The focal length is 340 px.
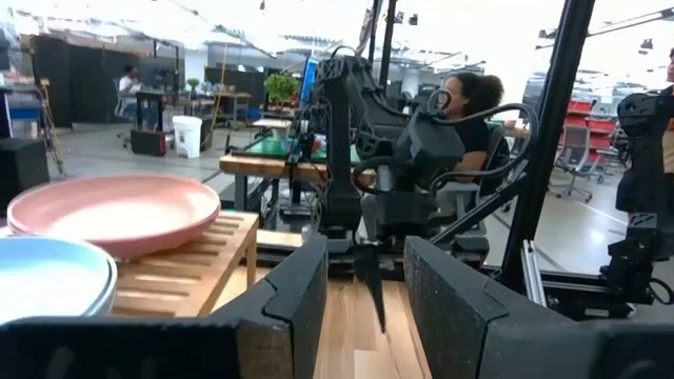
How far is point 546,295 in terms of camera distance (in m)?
0.674

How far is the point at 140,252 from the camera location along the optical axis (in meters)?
0.308

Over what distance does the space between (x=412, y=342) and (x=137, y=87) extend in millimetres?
5140

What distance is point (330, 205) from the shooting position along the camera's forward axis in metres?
0.630

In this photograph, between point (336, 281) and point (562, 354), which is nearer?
point (562, 354)

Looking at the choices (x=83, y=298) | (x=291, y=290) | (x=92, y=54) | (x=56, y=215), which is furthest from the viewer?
(x=92, y=54)

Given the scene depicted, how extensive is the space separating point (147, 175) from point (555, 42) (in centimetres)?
68.0

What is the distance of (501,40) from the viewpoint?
13.191 ft

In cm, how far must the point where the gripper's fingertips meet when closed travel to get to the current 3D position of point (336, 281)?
55.7

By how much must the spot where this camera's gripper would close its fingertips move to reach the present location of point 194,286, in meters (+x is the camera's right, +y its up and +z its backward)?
(-0.137, -0.064, -0.186)

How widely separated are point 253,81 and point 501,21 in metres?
3.152

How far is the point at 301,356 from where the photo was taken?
0.217ft

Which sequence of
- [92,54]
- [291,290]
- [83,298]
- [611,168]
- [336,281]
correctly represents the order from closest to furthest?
[291,290] < [83,298] < [336,281] < [92,54] < [611,168]

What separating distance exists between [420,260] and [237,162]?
161.6cm

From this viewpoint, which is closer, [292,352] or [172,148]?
[292,352]

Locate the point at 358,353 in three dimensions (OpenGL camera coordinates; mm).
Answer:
(27, -224, -472)

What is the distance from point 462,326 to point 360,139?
41.5cm

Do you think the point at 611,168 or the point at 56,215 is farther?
the point at 611,168

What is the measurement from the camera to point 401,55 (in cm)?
424.2

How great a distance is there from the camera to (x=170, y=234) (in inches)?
12.58

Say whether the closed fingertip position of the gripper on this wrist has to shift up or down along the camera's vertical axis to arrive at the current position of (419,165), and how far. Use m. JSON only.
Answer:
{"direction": "up", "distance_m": 0.049}

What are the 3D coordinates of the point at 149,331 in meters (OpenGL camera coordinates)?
(-0.019, -0.014, -0.034)

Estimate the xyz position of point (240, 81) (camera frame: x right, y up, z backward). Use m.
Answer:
(-1.318, 1.476, -4.539)

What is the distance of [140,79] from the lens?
4487 mm

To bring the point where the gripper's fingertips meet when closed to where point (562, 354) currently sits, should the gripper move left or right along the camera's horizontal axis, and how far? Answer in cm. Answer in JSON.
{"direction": "right", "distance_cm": 1.8}

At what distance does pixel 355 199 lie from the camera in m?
0.638

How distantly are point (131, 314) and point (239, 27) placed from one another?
477.2cm
